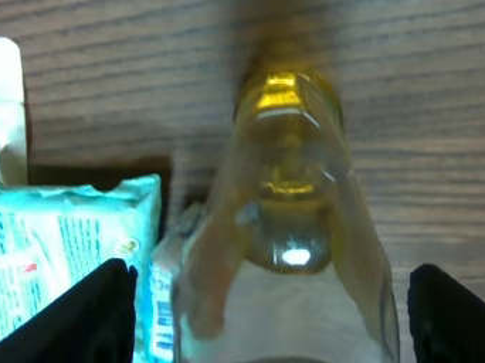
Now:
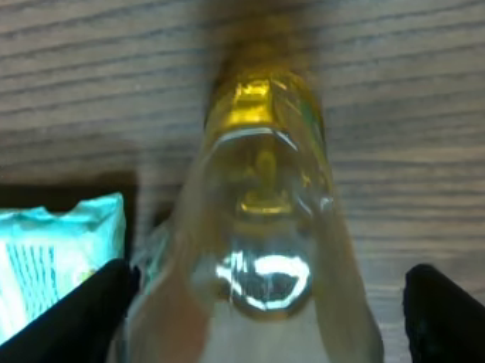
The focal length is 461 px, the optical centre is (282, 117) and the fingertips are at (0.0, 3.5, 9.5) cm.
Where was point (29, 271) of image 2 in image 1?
[76, 242]
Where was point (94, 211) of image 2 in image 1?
[135, 190]
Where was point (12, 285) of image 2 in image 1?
[60, 255]
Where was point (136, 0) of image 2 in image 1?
[175, 2]
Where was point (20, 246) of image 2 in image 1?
[70, 218]
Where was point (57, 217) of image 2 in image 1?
[103, 194]
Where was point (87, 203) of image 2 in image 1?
[129, 182]
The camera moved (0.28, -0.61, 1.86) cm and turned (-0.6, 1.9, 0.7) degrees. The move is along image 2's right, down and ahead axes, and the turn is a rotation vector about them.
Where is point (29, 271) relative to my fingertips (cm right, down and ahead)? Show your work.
Match in image 1: (76, 242)
Lens distortion: small
With the camera's turn undone = (76, 242) rotated by (0.6, -1.9, -0.7) degrees = (60, 241)
Shift in x = 60 − 29 = 31 px
Pixels from centre = 60 − 282 = -222 px
Depth = (focal length × move right − pixels from centre × move ahead) ÷ shift = (461 × 0.28 − (-222) × 1.86) ÷ 31 = (129.08 − (-412.92)) ÷ 31 = 542 ÷ 31 = 17.5 cm
Right of the camera = (x − centre x) × depth ÷ focal length = (29 − 282) × 17.5 ÷ 461 = -9.6 cm
Down from the camera = (y − centre y) × depth ÷ focal length = (271 − 117) × 17.5 ÷ 461 = 5.8 cm
Offset = (right, down, depth) − fingertips = (-9.6, 5.8, 17.5) − (0.0, 3.5, 9.5) = (-9.6, 2.3, 8.0) cm
If I closed now, would that point be between the fingertips? no
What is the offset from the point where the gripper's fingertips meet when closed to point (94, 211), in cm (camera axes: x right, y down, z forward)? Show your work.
Match in image 1: (135, 190)
Lens distortion: small
With the camera's turn undone = (135, 190) rotated by (0.6, -1.9, -0.7) degrees = (119, 188)
Shift in x = 119 − 94 = 25 px
Pixels from centre = 119 − 282 = -163 px
Depth = (focal length × move right − pixels from centre × move ahead) ÷ shift = (461 × 0.28 − (-163) × 1.86) ÷ 25 = (129.08 − (-303.18)) ÷ 25 = 432.26 ÷ 25 = 17.3 cm
Right of the camera = (x − centre x) × depth ÷ focal length = (94 − 282) × 17.3 ÷ 461 = -7.1 cm
Down from the camera = (y − centre y) × depth ÷ focal length = (211 − 117) × 17.3 ÷ 461 = 3.5 cm
Offset = (right, down, depth) − fingertips = (-7.1, 3.5, 17.3) − (0.0, 3.5, 9.5) = (-7.1, 0.0, 7.8) cm
If I closed now, would that point be between the fingertips? no
